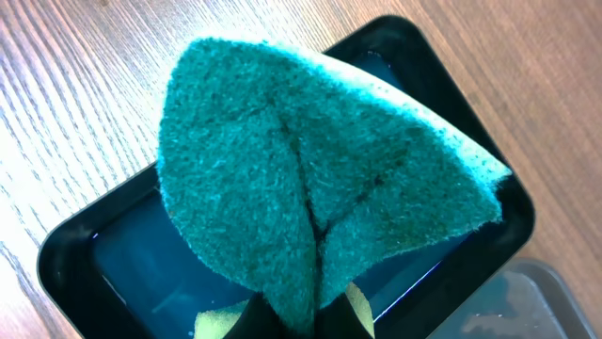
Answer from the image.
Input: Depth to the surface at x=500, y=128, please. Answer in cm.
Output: 27 cm.
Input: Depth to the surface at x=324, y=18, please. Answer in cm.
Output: 24 cm.
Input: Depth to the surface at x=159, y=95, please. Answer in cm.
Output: 21 cm.
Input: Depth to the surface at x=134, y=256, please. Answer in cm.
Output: 20 cm.
